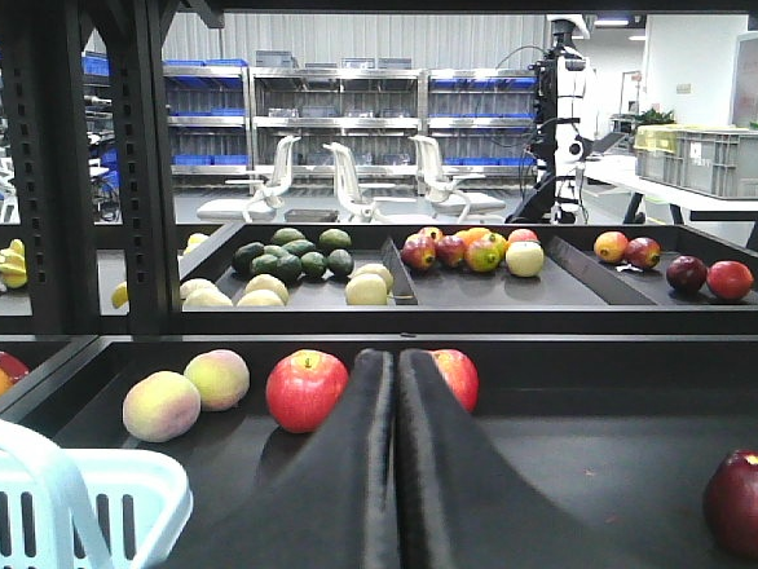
Operator: How big a vertical shift, in the gripper's own frame, aims the gripper at the basket near x=151, y=499, in cm?
Robot: 22.9 cm down
Operator: fingertips to the basket near x=151, y=499, forward component along the approach axis only, in cm?
Robot: 22.1 cm
Operator: Need to know: does aligning with the basket near x=151, y=499 require a leftward move of the jaws? Write 1 for yes and 0 for no.
Robot: 1
